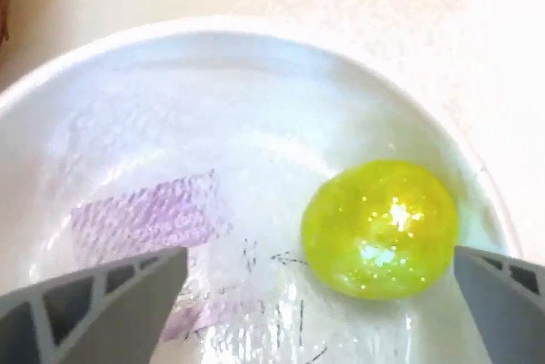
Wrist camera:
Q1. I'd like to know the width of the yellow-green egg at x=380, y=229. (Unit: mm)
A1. 39 millimeters or so.

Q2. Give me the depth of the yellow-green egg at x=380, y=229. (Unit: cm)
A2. Around 12.9 centimeters.

